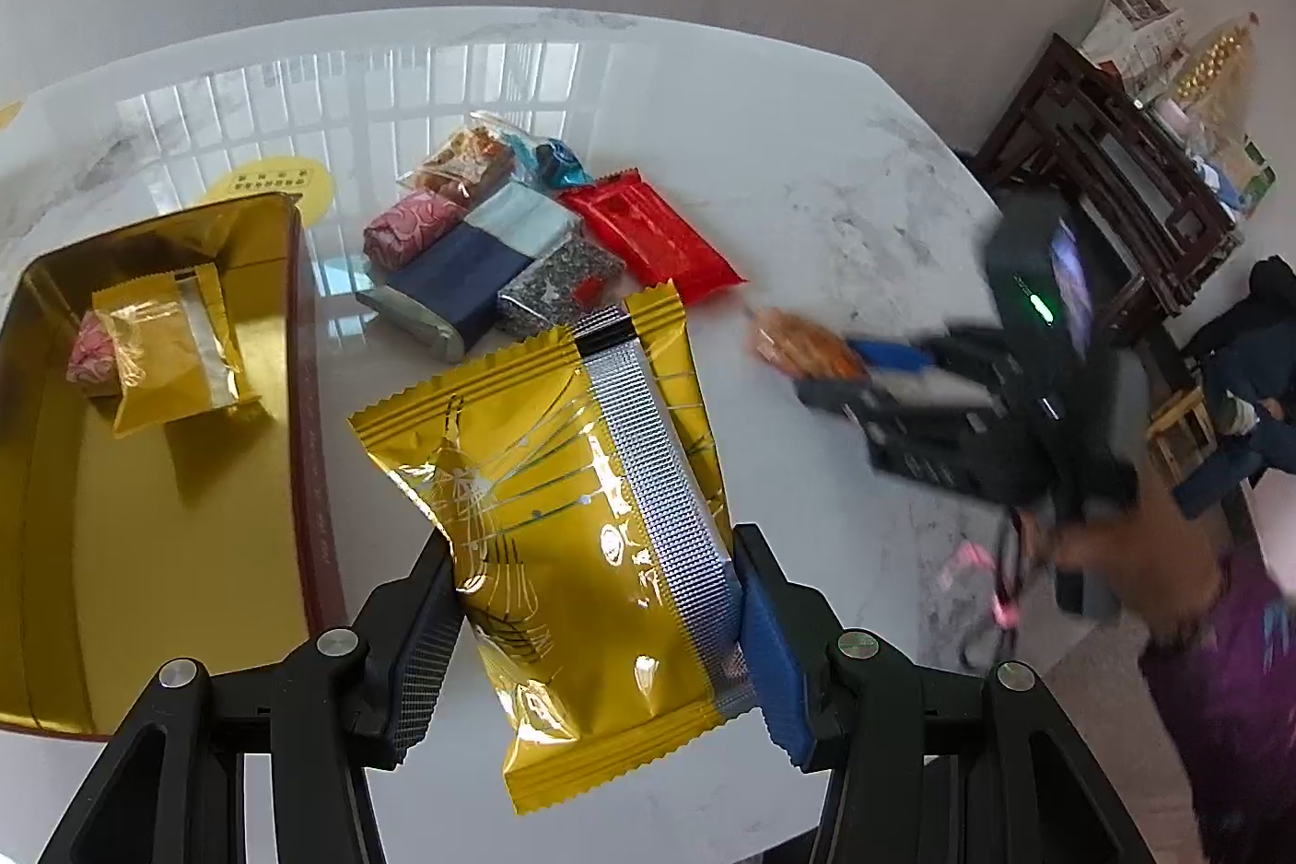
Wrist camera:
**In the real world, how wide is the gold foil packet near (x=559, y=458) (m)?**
0.053 m

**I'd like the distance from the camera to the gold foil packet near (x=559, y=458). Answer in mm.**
106 mm

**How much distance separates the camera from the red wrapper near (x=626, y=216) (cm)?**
31.7 cm

